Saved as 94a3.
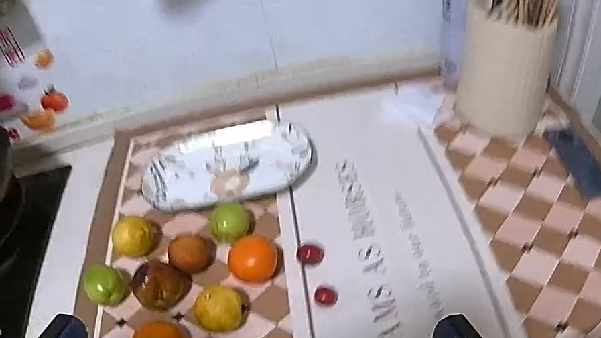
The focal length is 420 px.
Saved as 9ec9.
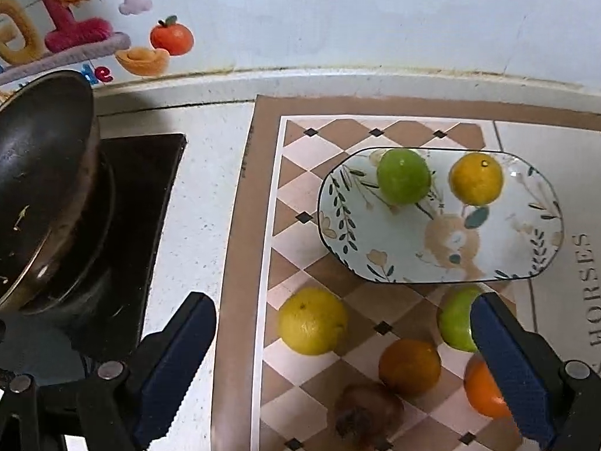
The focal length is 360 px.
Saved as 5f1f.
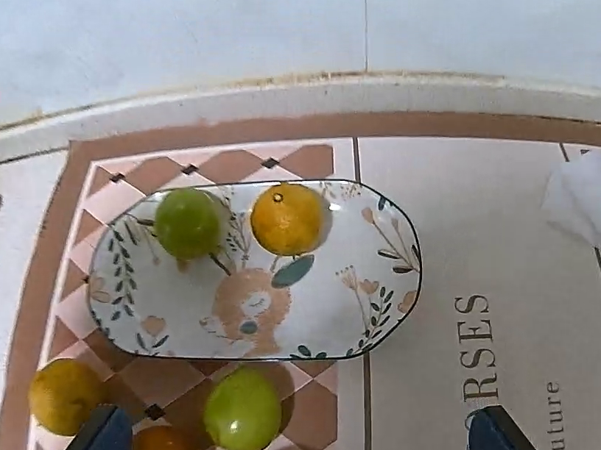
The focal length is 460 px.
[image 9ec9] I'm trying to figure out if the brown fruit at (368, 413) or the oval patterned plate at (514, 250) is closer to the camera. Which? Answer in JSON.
{"result": "brown fruit"}
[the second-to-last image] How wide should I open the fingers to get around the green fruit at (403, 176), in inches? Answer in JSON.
{"result_in": 2.2}
